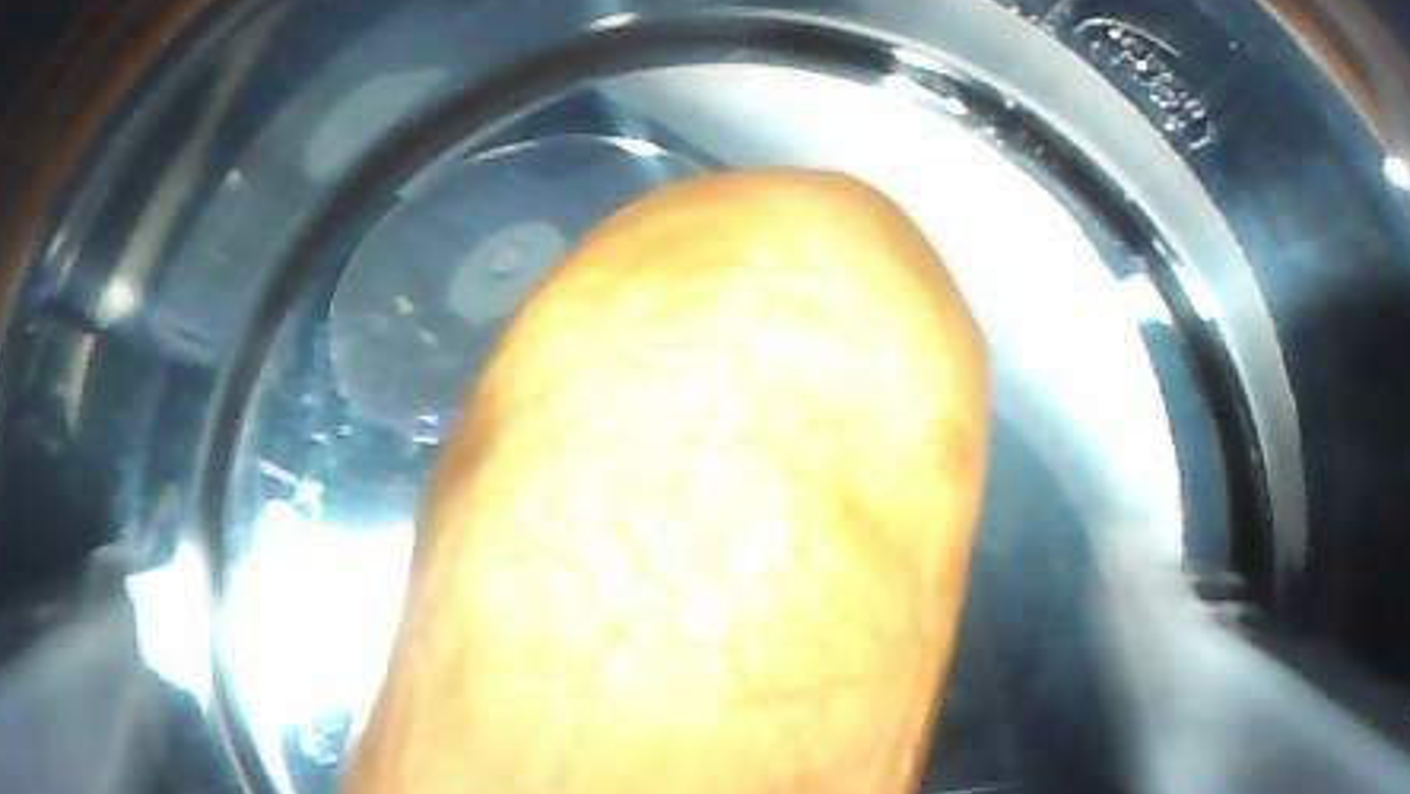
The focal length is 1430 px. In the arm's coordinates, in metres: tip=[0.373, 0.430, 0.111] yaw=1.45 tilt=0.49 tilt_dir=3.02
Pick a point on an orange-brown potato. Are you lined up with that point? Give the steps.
Orange-brown potato: pixel (681, 633)
Where the gripper would land: (640, 589)
Gap right in the picture ≈ 0.003 m
Gap up in the picture ≈ -0.002 m
Picture right, in the arm's axes = (cos(yaw), sin(yaw)) = (cos(1.45), sin(1.45)) = (0.121, 0.993)
Picture up, in the arm's axes = (-sin(yaw), cos(yaw)) = (-0.993, 0.121)
Move = gap right * picture right + gap up * picture up = 0.003 * (0.121, 0.993) + (-0.002) * (-0.993, 0.121) = (0.002, 0.003) m
New position = tip + move = (0.373, 0.430) + (0.002, 0.003) = (0.375, 0.433) m
Distance to move = sqrt(0.002^2 + 0.003^2) = 0.004 m
Lined up (within 0.02 m)? 0.004 < 0.02, so yes
